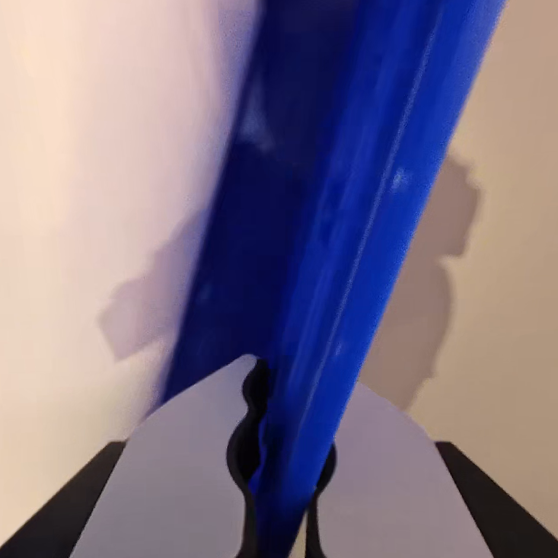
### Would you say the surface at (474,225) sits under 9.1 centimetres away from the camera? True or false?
false

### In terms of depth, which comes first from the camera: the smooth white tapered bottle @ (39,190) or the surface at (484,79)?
smooth white tapered bottle @ (39,190)

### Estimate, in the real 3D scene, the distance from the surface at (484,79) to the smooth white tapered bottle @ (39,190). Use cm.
11.7

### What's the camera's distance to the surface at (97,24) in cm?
10.5

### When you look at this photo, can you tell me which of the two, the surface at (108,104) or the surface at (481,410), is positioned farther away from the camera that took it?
surface at (481,410)

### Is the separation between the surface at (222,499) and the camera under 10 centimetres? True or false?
true

